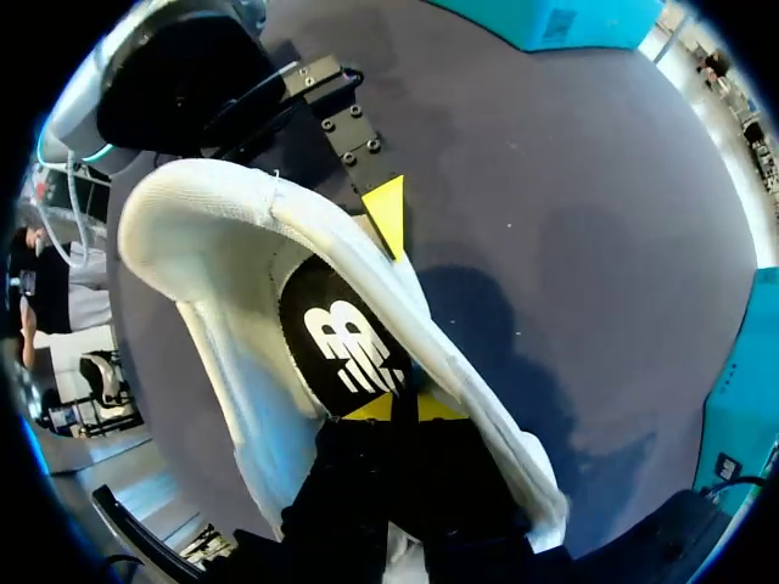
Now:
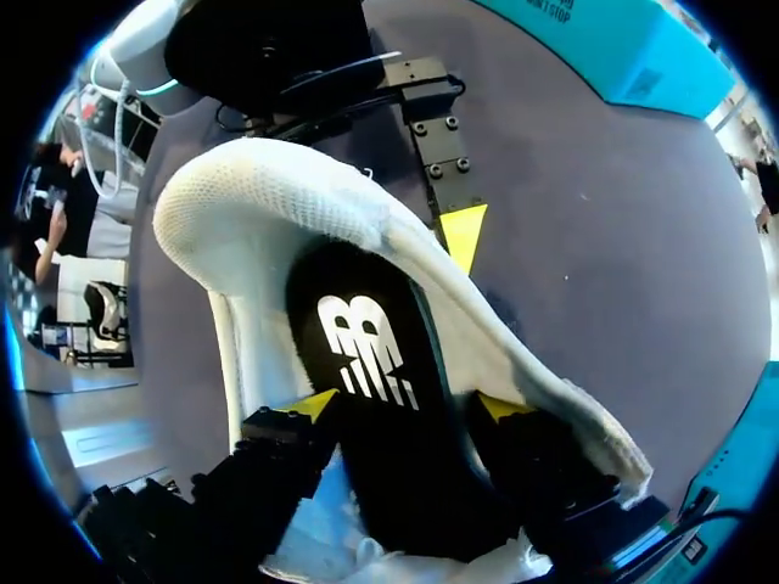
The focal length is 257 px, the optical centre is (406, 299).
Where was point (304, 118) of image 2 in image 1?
[228, 147]
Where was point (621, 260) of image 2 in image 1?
[566, 199]
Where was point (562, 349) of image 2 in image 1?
[523, 298]
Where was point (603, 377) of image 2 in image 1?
[574, 317]
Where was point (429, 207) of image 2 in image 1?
[355, 193]
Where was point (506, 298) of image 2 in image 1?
[452, 261]
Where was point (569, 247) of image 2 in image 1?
[506, 198]
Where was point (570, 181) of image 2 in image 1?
[496, 135]
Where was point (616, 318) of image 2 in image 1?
[573, 255]
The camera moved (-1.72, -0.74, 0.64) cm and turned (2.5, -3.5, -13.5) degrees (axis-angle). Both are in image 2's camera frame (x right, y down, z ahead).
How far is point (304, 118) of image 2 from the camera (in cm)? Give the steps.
Match in image 1: (228, 147)
Lens distortion: too large to triangulate
Depth ≈ 8.4 cm
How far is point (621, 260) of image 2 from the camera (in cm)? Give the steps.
Match in image 1: (566, 199)
Lens distortion: too large to triangulate
Depth ≈ 12.2 cm
